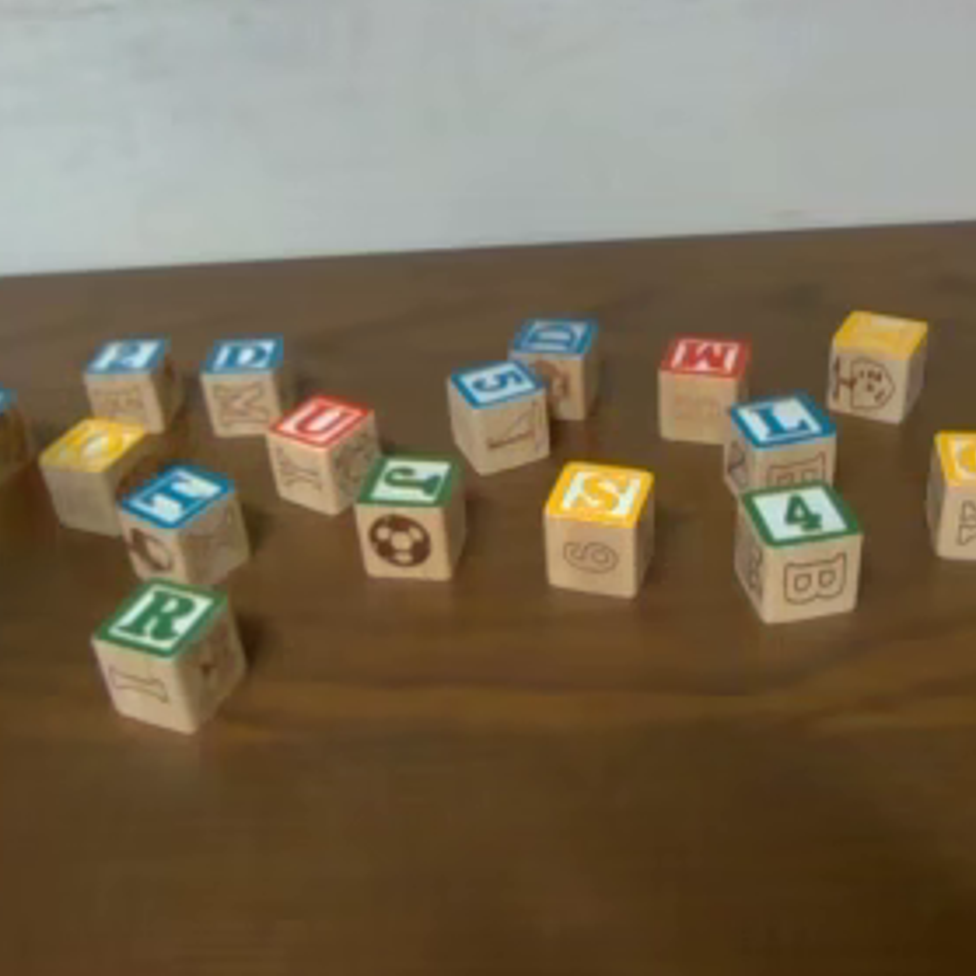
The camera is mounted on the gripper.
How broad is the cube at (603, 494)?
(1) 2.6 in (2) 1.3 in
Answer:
2
